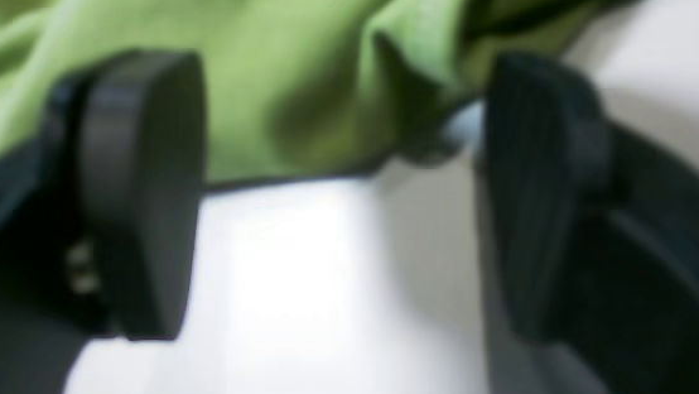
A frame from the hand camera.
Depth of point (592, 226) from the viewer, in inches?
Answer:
3 inches or so.
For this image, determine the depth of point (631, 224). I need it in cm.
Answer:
7 centimetres from the camera.
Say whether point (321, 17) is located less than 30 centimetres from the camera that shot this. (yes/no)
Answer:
Yes
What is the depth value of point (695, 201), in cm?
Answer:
About 8 centimetres.
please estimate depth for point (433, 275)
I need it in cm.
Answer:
Estimated at 13 centimetres.
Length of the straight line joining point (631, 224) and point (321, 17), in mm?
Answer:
They're about 79 millimetres apart.
